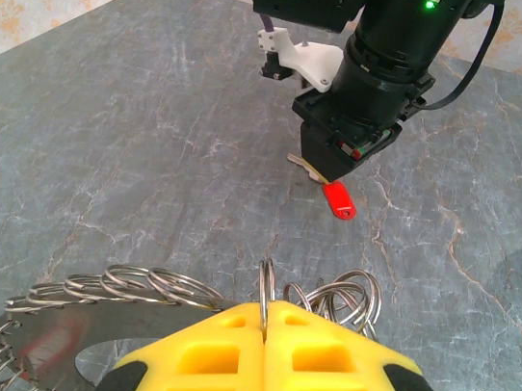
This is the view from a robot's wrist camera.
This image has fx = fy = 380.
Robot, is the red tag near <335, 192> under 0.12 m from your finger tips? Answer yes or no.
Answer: No
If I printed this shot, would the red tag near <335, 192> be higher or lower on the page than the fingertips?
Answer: Higher
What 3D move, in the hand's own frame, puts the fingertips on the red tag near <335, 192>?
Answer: 0.069 m to the right, 0.099 m down, 0.260 m forward
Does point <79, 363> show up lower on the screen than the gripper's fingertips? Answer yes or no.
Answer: Yes
